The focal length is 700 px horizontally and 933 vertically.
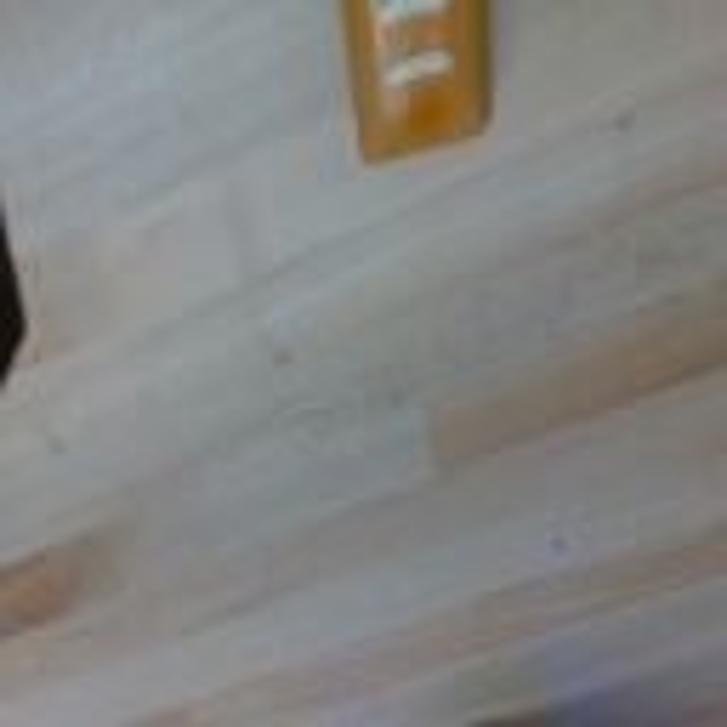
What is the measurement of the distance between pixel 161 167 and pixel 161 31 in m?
0.038

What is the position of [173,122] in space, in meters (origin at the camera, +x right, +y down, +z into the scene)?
(-0.070, -0.066, 0.258)

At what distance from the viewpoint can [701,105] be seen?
26.2 centimetres

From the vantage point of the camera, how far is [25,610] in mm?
368

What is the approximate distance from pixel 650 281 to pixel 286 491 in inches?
7.02

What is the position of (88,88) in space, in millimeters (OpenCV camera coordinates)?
(-98, -73, 251)

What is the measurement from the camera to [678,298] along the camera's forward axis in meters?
0.299

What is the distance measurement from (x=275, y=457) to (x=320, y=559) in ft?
0.184

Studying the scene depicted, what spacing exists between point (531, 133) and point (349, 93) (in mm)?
69

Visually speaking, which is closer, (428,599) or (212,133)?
(212,133)

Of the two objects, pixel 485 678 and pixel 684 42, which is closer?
pixel 684 42

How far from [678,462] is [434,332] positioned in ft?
0.441

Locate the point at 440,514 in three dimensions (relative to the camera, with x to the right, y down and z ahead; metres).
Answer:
(0.038, 0.057, 0.349)

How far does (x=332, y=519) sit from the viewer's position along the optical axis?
0.349m

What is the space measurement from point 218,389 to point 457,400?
107mm

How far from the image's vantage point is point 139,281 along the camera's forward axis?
286mm

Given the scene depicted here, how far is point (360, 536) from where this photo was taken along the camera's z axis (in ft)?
1.163

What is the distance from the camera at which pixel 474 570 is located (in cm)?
36.8

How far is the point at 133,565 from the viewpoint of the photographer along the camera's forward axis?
0.357 metres

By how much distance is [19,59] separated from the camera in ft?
0.808

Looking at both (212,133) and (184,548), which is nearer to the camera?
(212,133)
